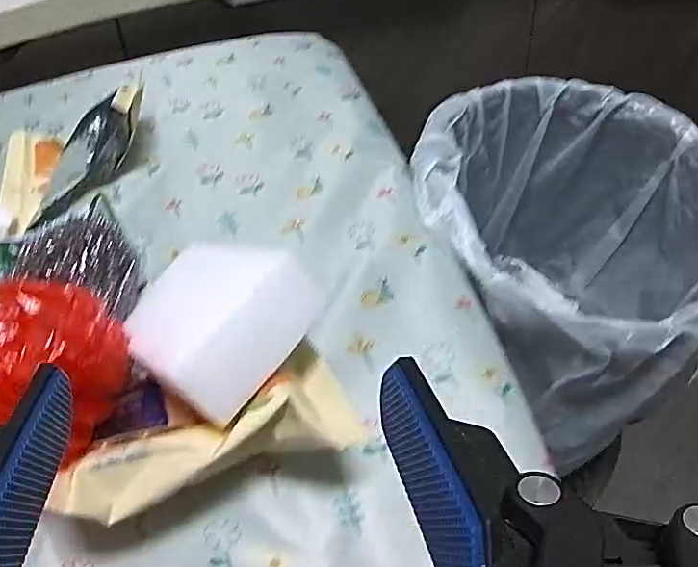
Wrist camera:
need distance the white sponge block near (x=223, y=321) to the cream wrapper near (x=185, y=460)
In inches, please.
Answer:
That's roughly 2.2 inches.
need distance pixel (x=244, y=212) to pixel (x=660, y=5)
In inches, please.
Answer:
That's roughly 29.4 inches.
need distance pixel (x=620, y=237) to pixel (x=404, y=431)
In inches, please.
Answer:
That's roughly 18.8 inches.
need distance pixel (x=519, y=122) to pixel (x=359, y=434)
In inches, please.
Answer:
That's roughly 13.3 inches.
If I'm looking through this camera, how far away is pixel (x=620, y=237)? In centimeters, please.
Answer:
Approximately 51.5 centimeters.
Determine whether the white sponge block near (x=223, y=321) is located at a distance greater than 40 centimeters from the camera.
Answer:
No.
